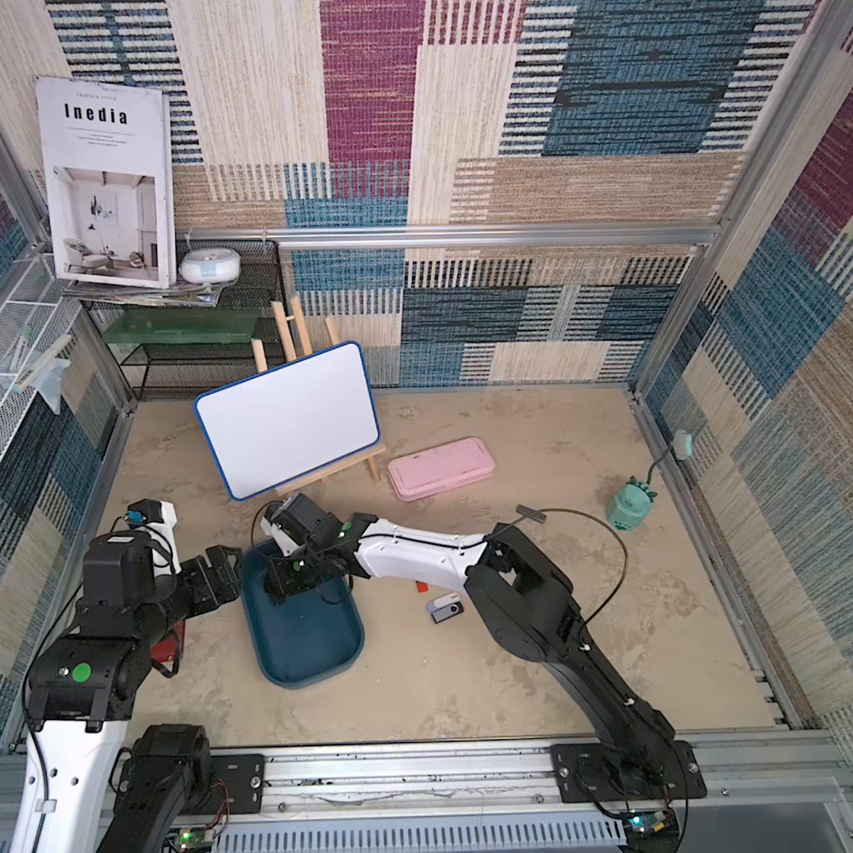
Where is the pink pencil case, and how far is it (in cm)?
(445, 466), 107.0 cm
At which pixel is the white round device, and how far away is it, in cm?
(205, 264), 88.8 cm
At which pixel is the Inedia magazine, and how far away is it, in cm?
(110, 146), 77.2 cm
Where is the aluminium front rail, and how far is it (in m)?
(468, 798), 0.743 m
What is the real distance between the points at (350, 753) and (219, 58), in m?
1.00
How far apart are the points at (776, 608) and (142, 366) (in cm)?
127.1
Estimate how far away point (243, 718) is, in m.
0.81
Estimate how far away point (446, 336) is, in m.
1.17
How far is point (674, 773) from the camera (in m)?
0.75
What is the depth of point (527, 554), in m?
0.59
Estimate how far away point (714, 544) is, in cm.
102.8
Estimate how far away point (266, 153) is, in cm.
85.7
